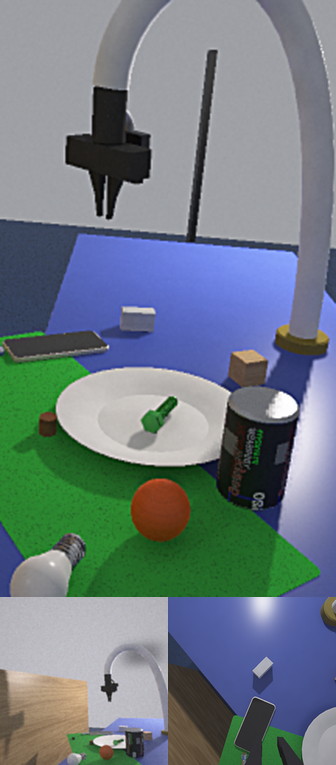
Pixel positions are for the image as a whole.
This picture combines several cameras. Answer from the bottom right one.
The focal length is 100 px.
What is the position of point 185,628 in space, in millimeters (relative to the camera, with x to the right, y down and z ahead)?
(-215, -171, 342)

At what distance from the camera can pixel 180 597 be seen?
0.352 m

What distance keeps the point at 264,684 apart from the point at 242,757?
211mm

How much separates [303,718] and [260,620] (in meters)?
0.325

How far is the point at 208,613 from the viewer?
33.7cm

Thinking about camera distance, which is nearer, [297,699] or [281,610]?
[297,699]

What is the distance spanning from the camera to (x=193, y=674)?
109.6 cm

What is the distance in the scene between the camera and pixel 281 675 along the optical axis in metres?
0.298

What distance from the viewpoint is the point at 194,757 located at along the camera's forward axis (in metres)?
0.487

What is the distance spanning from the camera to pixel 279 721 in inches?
11.41

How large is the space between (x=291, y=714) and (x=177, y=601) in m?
0.517

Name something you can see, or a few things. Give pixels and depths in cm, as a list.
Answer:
- plate [331, 734]: 26.7 cm
- phone [254, 723]: 28.8 cm
- battery [244, 758]: 27.9 cm
- block [263, 667]: 27.2 cm

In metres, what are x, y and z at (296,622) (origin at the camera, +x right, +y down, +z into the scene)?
(0.140, -0.182, 0.304)

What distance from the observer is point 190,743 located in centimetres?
52.4

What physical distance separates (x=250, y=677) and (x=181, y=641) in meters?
0.253

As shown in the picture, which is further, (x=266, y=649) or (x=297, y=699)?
(x=266, y=649)

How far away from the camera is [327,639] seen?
0.290m
